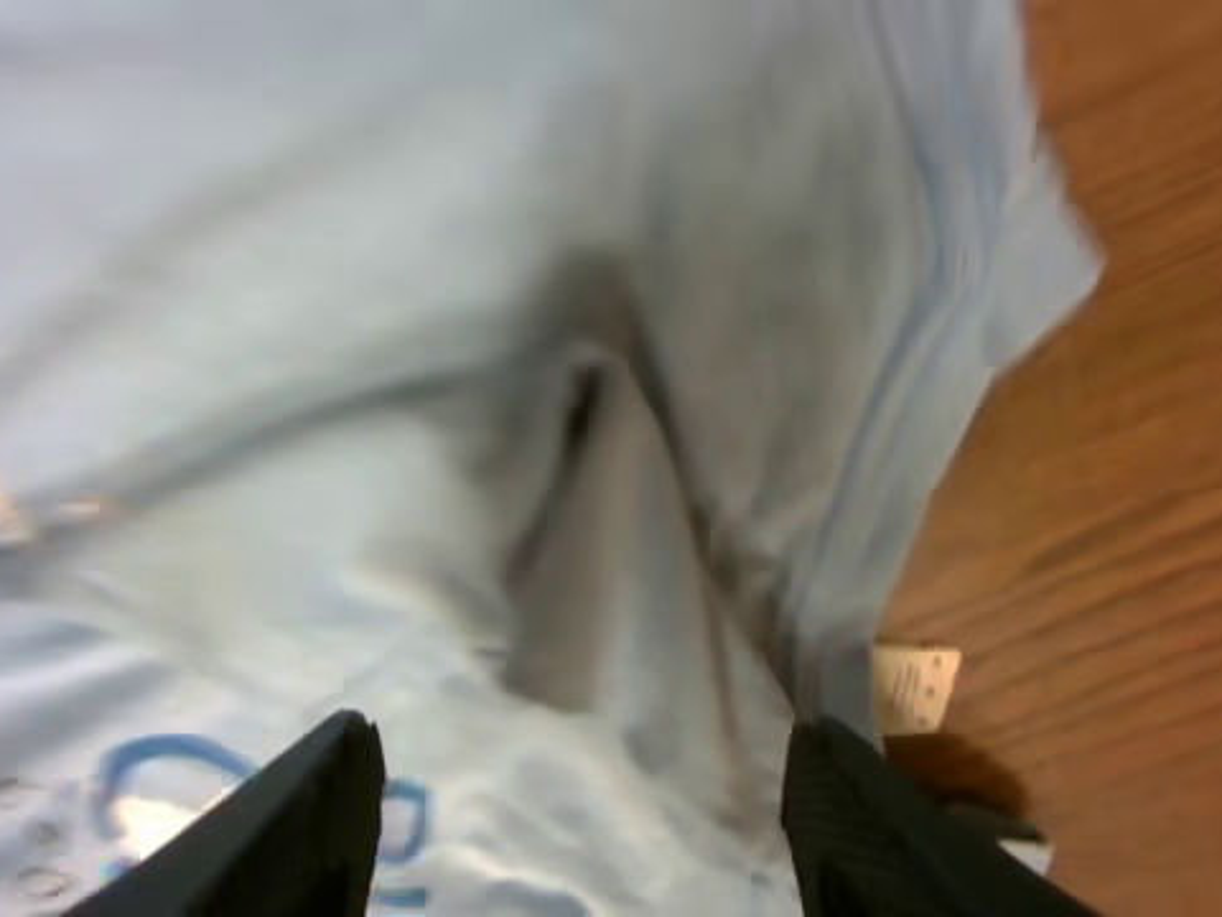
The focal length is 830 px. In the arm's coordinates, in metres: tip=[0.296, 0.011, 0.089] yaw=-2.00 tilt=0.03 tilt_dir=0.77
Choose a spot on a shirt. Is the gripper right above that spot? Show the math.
Shirt: pixel (589, 485)
Where the gripper would land: (596, 437)
Gap right in the image ≈ -0.001 m
Gap up in the image ≈ -0.012 m
Image right, in the arm's axes = (cos(yaw), sin(yaw)) = (cos(-2.00), sin(-2.00)) = (-0.416, -0.909)
Image up, in the arm's axes = (-sin(yaw), cos(yaw)) = (0.909, -0.416)
Move = gap right · image right + gap up · image up = -0.001 · (-0.416, -0.909) + (-0.012) · (0.909, -0.416) = (-0.010, 0.006) m
Target = tip + move = (0.296, 0.011) + (-0.010, 0.006) = (0.286, 0.017) m
Distance to move = √((-0.010)² + 0.006²) = 0.012 m
Lined up (within 0.02 m)? 0.012 < 0.02, so yes
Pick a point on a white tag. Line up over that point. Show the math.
White tag: pixel (922, 689)
Where the gripper would land: (596, 437)
Gap right in the image ≈ 0.082 m
Gap up in the image ≈ -0.067 m
Image right, in the arm's axes = (cos(yaw), sin(yaw)) = (cos(-2.00), sin(-2.00)) = (-0.416, -0.909)
Image up, in the arm's axes = (-sin(yaw), cos(yaw)) = (0.909, -0.416)
Move = gap right · image right + gap up · image up = 0.082 · (-0.416, -0.909) + (-0.067) · (0.909, -0.416) = (-0.095, -0.047) m
Target = tip + move = (0.296, 0.011) + (-0.095, -0.047) = (0.201, -0.036) m
Distance to move = √((-0.095)² + (-0.047)²) = 0.106 m
Lined up before moving (within 0.02 m)? 0.106 ≥ 0.02, so no
